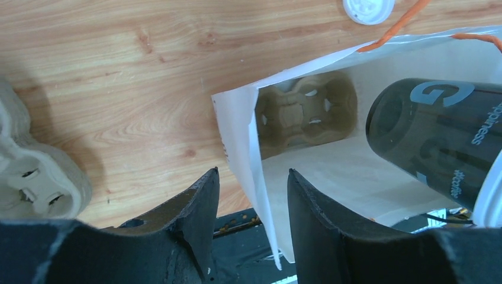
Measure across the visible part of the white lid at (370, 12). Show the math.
Physical span: about 7.6 cm
Edges: (346, 12), (391, 12)
Span in pixels = 391 - 346 = 45 px
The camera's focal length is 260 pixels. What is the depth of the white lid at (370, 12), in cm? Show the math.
Distance from the camera = focal length * physical span / span in pixels = 260 * 7.6 / 45 = 43.9 cm
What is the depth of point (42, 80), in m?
0.336
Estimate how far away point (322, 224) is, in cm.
7.5
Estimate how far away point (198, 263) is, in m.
0.092
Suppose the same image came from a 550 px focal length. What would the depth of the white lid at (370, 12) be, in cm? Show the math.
Distance from the camera = focal length * physical span / span in pixels = 550 * 7.6 / 45 = 92.9 cm
